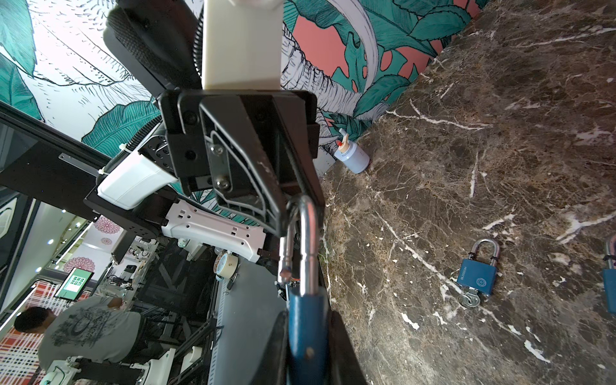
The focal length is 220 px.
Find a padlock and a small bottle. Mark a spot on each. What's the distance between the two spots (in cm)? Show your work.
Padlock: at (478, 273), depth ≈ 28.7 cm
Small bottle: at (349, 153), depth ≈ 54.1 cm
Difference in the image plane ≈ 23.2 cm
Depth difference = 54.1 − 28.7 = 25.4 cm
Distance = √(difference in the image plane² + depth difference²) = √(23.2² + 25.4²) = 34.4 cm
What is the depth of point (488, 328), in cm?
26.6
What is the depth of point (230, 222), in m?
0.459
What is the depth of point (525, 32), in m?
0.414
